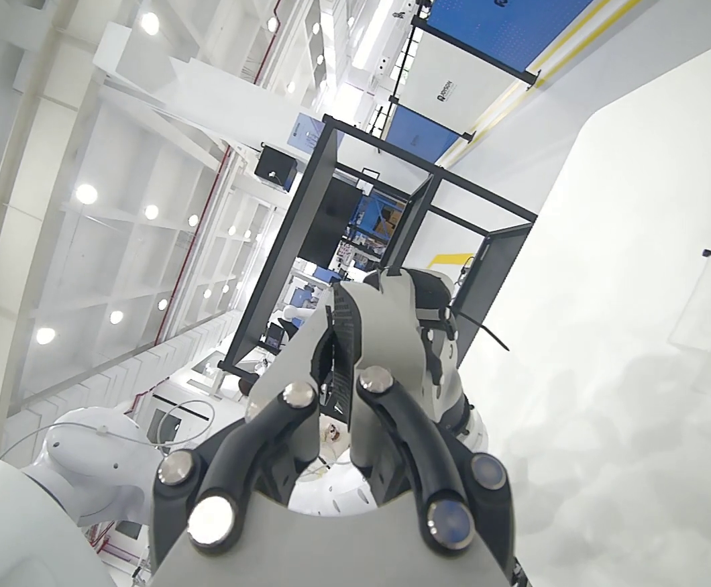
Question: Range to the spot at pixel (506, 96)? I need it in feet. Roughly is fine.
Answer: Looks like 10ft.

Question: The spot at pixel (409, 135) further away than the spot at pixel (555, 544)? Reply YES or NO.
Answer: YES.

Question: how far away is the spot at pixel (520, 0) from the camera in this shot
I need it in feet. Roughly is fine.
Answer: About 7ft.

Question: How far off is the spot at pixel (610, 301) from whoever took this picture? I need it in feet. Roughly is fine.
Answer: I'd say 1ft.

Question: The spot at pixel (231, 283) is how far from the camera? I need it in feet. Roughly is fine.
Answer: Its depth is about 18ft.

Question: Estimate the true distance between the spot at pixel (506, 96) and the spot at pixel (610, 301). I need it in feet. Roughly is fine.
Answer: My estimate is 12ft.

